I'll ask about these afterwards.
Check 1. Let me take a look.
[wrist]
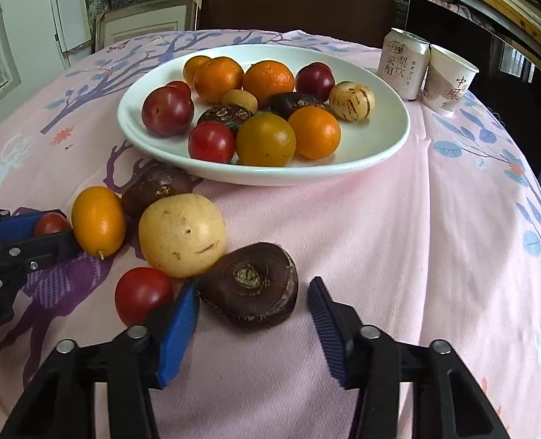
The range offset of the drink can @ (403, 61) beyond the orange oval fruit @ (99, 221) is 0.125 meters.
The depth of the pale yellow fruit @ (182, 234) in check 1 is 0.105 meters.
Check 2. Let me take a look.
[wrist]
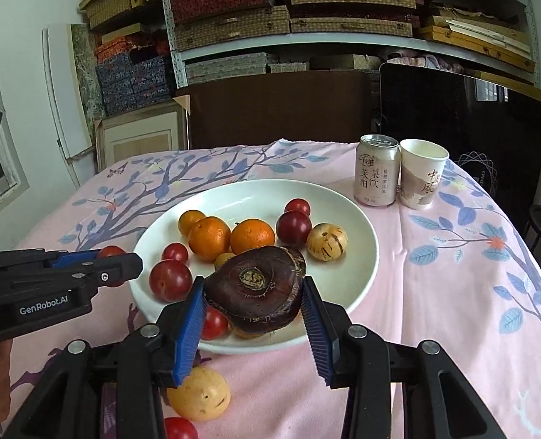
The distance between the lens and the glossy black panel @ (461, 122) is 0.784 meters.
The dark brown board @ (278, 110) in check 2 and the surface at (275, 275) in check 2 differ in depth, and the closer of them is the surface at (275, 275) in check 2.
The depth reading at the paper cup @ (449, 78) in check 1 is 0.222 meters.
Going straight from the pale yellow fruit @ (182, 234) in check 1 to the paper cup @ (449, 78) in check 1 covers 0.337 meters.
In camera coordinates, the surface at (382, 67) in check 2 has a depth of 0.789 meters.
